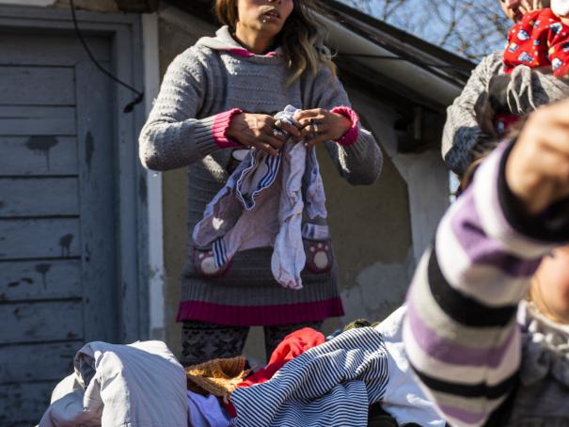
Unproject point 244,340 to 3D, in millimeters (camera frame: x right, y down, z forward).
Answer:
(-141, 445, 3967)

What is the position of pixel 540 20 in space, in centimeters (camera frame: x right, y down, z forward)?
(78, -59, 346)

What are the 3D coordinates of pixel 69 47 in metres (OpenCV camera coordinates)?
(-1.17, -0.90, 6.22)

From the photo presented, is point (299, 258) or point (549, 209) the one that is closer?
point (549, 209)

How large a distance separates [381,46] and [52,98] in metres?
1.80

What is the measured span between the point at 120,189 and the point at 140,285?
1.77 feet

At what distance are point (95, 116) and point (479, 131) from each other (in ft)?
10.9

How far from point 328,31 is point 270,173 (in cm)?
201

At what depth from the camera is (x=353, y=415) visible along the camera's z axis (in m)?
3.17

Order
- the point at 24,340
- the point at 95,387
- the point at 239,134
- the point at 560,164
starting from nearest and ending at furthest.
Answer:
the point at 560,164 → the point at 95,387 → the point at 239,134 → the point at 24,340

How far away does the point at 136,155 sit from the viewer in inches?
240

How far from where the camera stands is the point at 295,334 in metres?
3.64

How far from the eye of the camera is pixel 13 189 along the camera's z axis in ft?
20.0

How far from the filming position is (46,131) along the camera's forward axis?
20.2ft

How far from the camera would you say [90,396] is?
121 inches

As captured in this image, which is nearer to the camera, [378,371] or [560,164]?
[560,164]

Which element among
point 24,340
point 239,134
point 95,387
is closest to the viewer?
point 95,387

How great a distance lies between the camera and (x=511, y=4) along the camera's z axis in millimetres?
3859

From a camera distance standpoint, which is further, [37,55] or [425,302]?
[37,55]

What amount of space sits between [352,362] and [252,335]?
9.36 ft

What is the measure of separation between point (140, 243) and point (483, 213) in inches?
186

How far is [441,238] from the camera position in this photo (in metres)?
1.49

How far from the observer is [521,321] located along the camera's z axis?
5.48ft
